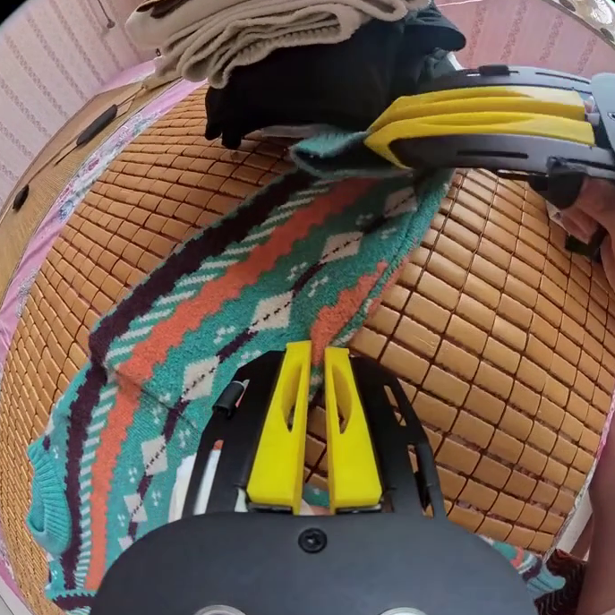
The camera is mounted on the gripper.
Q: Tell me the distance from the viewpoint to the point at (362, 528). (in millimetres)
A: 40 mm.
Q: For this image, determine the depth of the point at (351, 568). (in millimetres)
A: 32 mm.
Q: The point at (218, 525) is how far from the camera (millimetres)?
A: 41 mm.
Q: What is the true 3D distance from the point at (351, 568) to the point at (218, 525) (millimetres)?
A: 31 mm.
Q: what is distance of the point at (190, 544) to the camera
(in millimetres)
A: 36 mm.
Q: Distance, the point at (362, 528) to the point at (422, 530) (millimetres)?
A: 15 mm.
Q: Measure the point at (423, 541) to the point at (370, 535), straight line. (in millimetres)
A: 13 mm.
